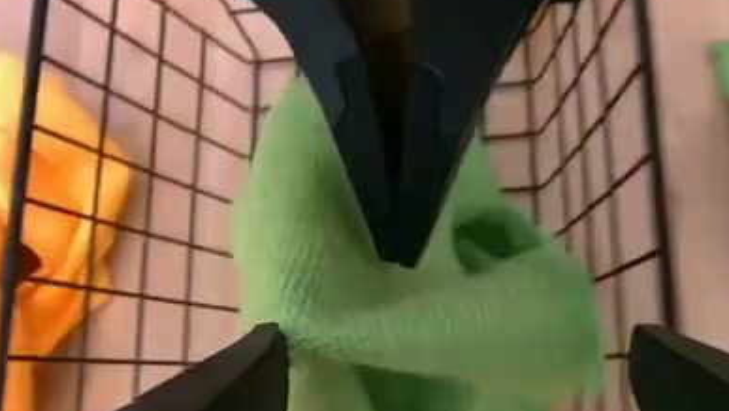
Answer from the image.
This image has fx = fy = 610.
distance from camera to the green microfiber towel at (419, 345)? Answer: Roughly 4.8 in from the viewpoint.
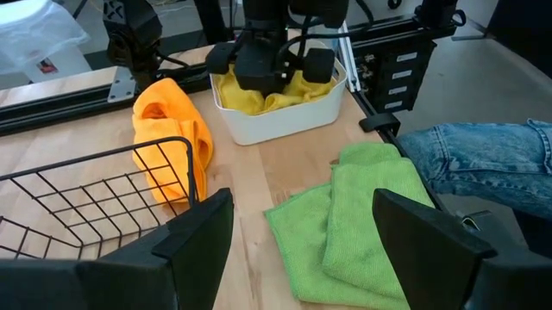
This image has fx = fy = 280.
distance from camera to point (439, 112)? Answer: Roughly 66.6 in from the viewpoint.
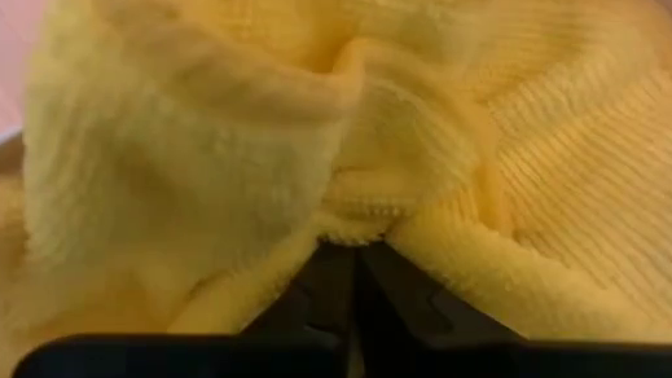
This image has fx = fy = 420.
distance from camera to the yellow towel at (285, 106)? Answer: Roughly 3.2 in from the viewpoint.
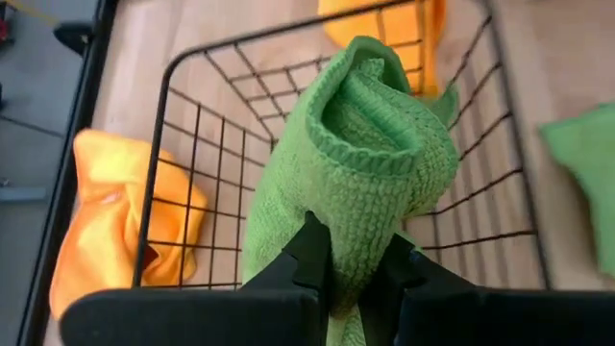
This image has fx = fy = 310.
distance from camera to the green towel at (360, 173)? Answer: Roughly 2.6 in from the viewpoint.
